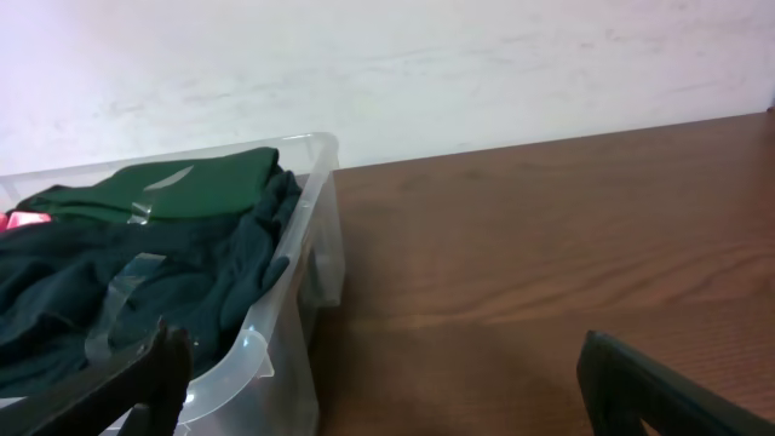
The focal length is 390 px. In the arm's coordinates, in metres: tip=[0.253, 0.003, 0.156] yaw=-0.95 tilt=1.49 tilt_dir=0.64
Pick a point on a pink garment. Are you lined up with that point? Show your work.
Pink garment: at (22, 218)
Where the gripper would land, going straight down: below the image
Offset right in the image ~ -0.260 m
Offset up in the image ~ 0.169 m
Image right, in the arm's axes = (cos(yaw), sin(yaw)) = (cos(-0.95), sin(-0.95)) = (0.582, -0.813)
Image up, in the arm's axes = (-sin(yaw), cos(yaw)) = (0.813, 0.582)
Move = offset right * image right + offset up * image up = -0.260 * (0.582, -0.813) + 0.169 * (0.813, 0.582) = (-0.014, 0.310) m
New position = tip + move = (0.253, 0.003) + (-0.014, 0.310) = (0.239, 0.313) m
Length of the move = sqrt((-0.014)**2 + 0.310**2) = 0.310 m
Lined up (within 0.02 m)? 0.310 >= 0.02, so no
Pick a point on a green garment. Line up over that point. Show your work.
Green garment: at (197, 188)
Where the gripper would land, going straight down: below the image
Offset right in the image ~ -0.146 m
Offset up in the image ~ 0.197 m
Image right, in the arm's axes = (cos(yaw), sin(yaw)) = (cos(-0.95), sin(-0.95)) = (0.582, -0.813)
Image up, in the arm's axes = (-sin(yaw), cos(yaw)) = (0.813, 0.582)
Move = offset right * image right + offset up * image up = -0.146 * (0.582, -0.813) + 0.197 * (0.813, 0.582) = (0.075, 0.233) m
New position = tip + move = (0.253, 0.003) + (0.075, 0.233) = (0.328, 0.236) m
Length of the move = sqrt(0.075**2 + 0.233**2) = 0.245 m
Already lined up (within 0.02 m)? 0.245 >= 0.02, so no
